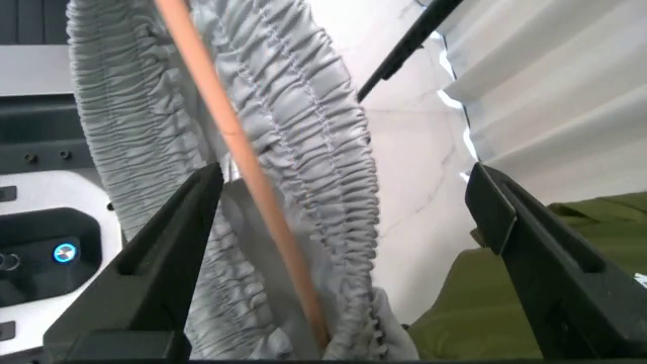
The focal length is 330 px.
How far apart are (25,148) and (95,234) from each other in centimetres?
10.5

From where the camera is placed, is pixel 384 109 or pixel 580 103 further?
pixel 384 109

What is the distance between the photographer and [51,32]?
0.976ft

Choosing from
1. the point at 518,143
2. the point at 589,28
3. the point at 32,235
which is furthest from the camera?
the point at 518,143

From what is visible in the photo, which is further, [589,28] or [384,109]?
[384,109]

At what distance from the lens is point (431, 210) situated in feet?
4.391

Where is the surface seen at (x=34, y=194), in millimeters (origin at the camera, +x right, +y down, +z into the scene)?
(-236, 11, 263)

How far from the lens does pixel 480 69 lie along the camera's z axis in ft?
4.496

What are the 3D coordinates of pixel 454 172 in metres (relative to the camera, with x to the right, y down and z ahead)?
(0.590, -0.041, 1.436)

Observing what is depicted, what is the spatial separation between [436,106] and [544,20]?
511mm

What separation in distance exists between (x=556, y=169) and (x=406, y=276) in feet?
2.188

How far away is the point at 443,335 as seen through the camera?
590 millimetres

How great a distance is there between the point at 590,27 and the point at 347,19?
0.905m

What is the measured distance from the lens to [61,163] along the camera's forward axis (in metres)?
0.287

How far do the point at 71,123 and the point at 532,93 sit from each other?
4.674 feet

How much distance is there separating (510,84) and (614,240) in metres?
1.026

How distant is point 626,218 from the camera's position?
49.9cm

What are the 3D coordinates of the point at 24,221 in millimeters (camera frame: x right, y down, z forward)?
(-242, 33, 260)

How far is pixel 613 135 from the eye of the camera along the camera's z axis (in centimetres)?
98.1

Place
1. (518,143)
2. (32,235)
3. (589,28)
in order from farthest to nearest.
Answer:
(518,143) > (589,28) > (32,235)

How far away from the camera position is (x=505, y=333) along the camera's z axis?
496 millimetres

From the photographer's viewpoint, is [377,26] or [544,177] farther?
[377,26]

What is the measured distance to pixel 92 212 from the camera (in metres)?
0.268
